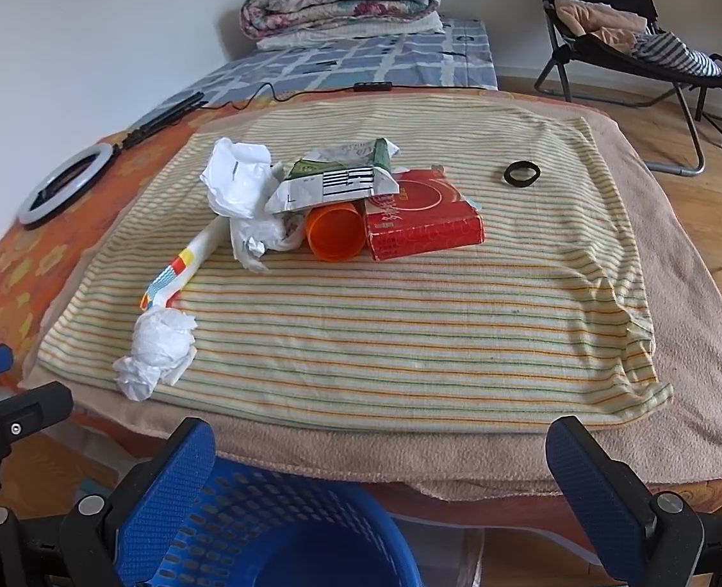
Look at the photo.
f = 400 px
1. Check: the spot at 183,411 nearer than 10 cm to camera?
No.
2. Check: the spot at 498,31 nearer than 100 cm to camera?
No.
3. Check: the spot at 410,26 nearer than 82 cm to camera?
No.
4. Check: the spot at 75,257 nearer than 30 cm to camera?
No.
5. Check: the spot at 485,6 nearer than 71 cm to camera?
No.
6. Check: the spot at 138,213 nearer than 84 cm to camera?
Yes.
